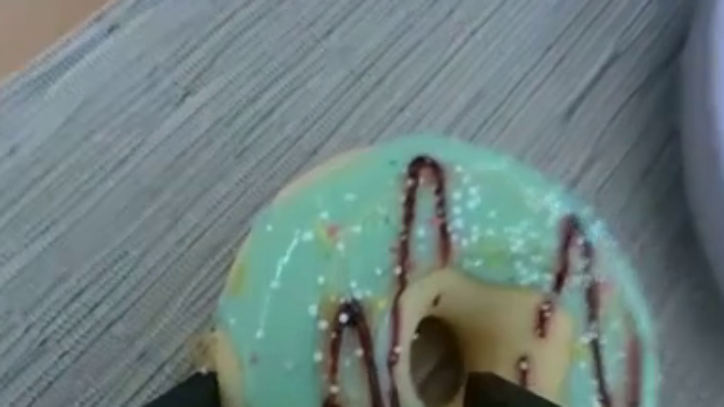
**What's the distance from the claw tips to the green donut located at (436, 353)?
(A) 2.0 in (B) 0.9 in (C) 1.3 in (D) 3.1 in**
B

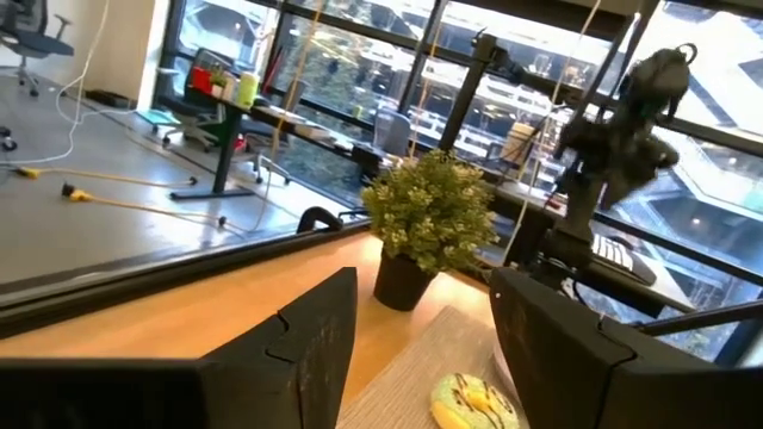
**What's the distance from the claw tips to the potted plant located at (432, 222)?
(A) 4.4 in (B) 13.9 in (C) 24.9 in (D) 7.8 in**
B

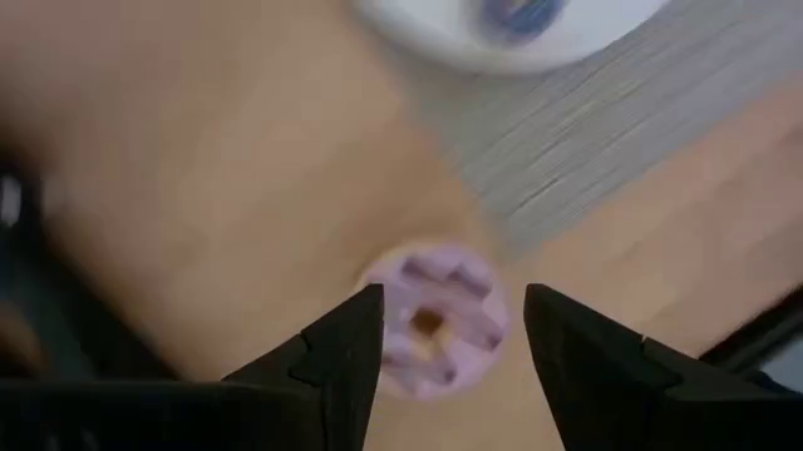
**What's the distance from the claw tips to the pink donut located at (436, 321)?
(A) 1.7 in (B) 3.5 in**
B

